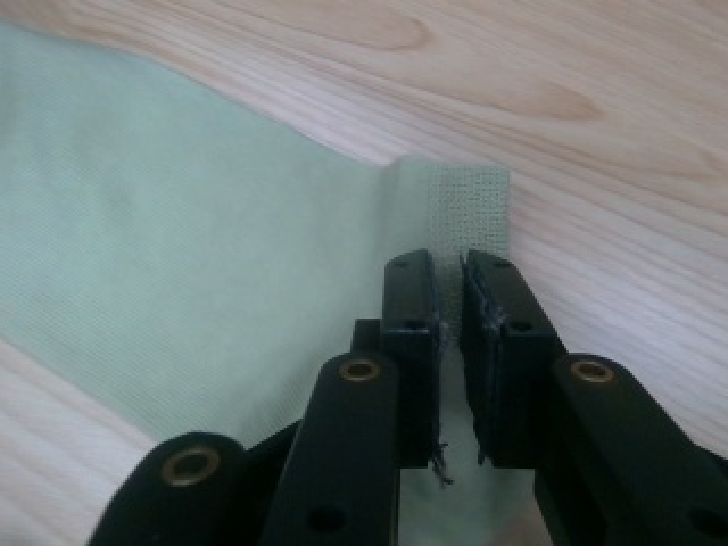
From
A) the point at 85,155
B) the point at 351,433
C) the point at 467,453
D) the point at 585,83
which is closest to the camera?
the point at 351,433

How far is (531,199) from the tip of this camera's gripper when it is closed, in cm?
3.9

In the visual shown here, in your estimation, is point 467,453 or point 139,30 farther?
point 139,30

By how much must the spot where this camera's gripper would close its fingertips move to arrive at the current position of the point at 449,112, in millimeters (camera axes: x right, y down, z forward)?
(6, -51, 19)

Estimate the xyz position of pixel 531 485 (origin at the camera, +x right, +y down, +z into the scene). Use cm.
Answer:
(3.0, 3.8, 8.5)

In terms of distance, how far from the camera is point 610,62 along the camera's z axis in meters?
0.131

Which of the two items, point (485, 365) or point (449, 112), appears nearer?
point (485, 365)

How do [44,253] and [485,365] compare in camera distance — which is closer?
[485,365]

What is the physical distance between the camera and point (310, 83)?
0.445ft

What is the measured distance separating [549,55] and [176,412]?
0.420 feet

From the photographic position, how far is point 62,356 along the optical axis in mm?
106

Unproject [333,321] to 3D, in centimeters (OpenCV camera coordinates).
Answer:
(-0.6, 0.9, 9.6)

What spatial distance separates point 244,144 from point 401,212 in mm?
38

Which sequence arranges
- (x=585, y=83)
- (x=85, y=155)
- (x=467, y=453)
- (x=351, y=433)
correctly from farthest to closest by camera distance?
(x=585, y=83) > (x=85, y=155) > (x=467, y=453) > (x=351, y=433)

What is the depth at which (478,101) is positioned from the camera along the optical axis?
0.427 ft

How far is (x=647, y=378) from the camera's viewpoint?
0.108 m

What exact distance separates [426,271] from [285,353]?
31 mm

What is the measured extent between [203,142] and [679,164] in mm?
116

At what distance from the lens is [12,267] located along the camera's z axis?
103 millimetres

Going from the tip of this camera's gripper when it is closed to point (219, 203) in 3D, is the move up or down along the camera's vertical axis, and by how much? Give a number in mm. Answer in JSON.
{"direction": "up", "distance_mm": 23}

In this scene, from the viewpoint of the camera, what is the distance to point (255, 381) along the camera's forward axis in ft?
0.307

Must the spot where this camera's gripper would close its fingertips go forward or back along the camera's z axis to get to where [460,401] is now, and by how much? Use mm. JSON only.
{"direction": "back", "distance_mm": 21}

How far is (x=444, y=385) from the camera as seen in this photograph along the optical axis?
0.092m

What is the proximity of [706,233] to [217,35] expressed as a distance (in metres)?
0.141

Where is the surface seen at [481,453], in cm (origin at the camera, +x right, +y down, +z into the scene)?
(2.0, 3.1, 8.3)

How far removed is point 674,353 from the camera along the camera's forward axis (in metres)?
0.109
